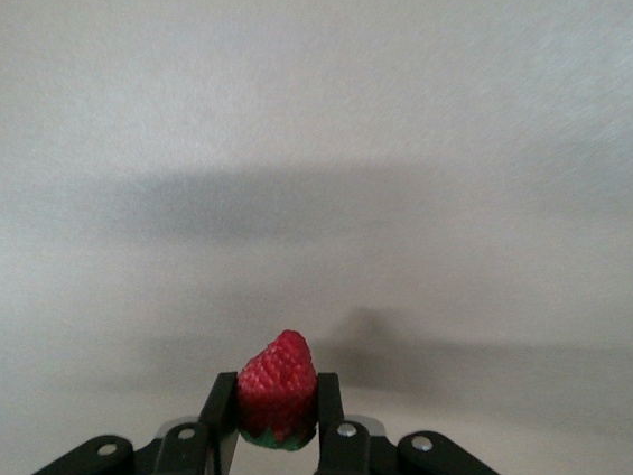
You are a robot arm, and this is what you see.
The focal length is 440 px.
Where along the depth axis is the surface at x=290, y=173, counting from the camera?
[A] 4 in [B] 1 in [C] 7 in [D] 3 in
[C] 7 in
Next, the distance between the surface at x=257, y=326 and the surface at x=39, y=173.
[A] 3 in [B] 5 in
[B] 5 in
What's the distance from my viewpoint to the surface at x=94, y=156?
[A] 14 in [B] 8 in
[B] 8 in
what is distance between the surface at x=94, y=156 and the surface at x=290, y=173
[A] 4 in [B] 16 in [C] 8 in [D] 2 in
[A] 4 in
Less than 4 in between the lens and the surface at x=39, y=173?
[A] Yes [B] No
[B] No
